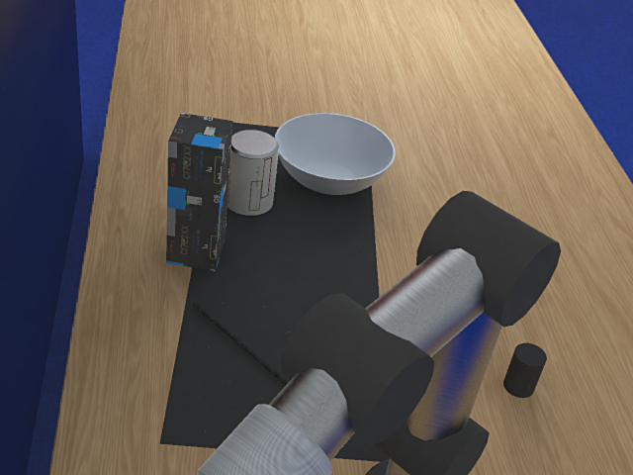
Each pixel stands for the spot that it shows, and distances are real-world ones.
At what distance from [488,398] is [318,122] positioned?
57.3 centimetres

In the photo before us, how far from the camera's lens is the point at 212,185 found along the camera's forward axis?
1.127 metres

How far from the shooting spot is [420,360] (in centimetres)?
64.4

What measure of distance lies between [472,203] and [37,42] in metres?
1.199

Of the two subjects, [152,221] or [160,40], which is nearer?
[152,221]

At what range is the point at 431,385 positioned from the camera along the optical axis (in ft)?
2.582

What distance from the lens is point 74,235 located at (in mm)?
2244

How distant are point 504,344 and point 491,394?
0.095 m

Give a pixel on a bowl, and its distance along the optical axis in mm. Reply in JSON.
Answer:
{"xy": [333, 152], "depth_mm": 1463}

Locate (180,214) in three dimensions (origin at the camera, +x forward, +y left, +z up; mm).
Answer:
(1161, 178, 30)

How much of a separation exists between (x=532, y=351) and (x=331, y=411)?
1.696 feet

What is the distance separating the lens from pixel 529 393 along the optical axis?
1.096 meters

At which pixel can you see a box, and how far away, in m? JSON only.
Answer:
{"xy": [198, 190], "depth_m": 1.134}

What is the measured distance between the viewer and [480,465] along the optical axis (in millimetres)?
1009

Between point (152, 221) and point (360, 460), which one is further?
point (152, 221)

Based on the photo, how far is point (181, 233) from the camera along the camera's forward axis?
1180 millimetres

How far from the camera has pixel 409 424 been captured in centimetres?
82.9

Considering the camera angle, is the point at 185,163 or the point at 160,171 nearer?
the point at 185,163

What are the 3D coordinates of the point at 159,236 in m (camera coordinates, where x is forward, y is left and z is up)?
(1.261, 0.223, 0.002)
